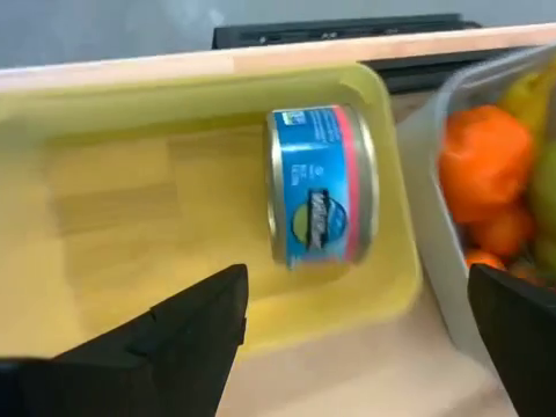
**Question:** Would the tray at (22, 174) mostly fit inside a crop of the image's left half?
**Answer:** Yes

**Question:** If a crop mistakenly cut the part of the bin at (433, 220) out of the photo, which half was kept, left or right?
**Answer:** Left

